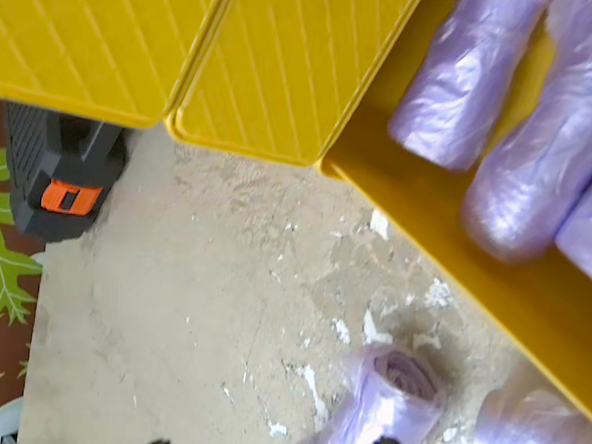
| the point at 200,328 or the point at 27,277 farther away | point at 27,277 |
| the point at 266,232 or the point at 532,173 farther away | point at 266,232 |
| the point at 185,115 or the point at 455,64 farther away | point at 455,64 |
| the point at 229,335 depth from viewpoint (m) | 0.37 |
